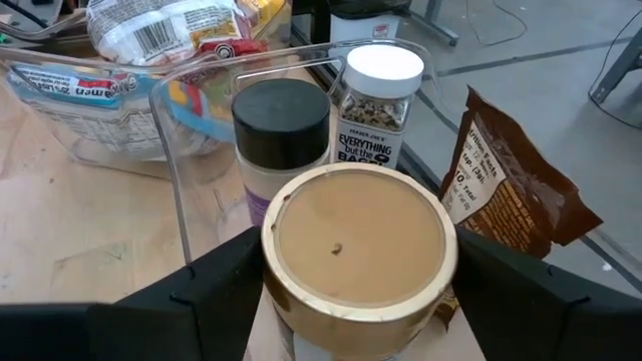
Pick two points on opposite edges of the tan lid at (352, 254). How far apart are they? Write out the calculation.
Real size ≈ 5.8 cm
Opposite edges: (274, 197), (433, 314)
Apparent size = √((433 − 274)² + (314 − 197)²) = 197 px
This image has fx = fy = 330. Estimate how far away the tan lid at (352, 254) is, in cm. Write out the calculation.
Depth = focal length × real size / apparent size = 330 × 5.8 / 197 = 9.7 cm
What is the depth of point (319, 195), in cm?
10.9
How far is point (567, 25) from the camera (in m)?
2.916
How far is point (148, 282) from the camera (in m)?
0.205
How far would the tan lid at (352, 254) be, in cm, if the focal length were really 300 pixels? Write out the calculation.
Depth = focal length × real size / apparent size = 300 × 5.8 / 197 = 8.8 cm
